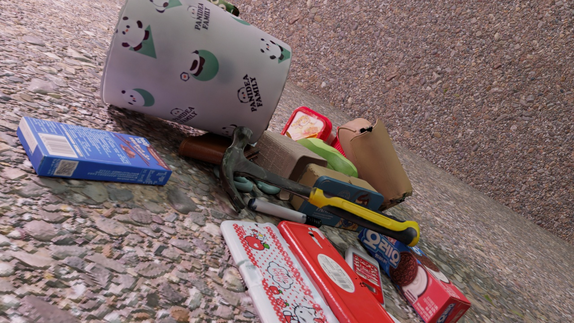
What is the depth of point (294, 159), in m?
0.710
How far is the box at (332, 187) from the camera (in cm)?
72.6
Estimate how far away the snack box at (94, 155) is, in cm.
49.4
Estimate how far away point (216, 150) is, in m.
0.670
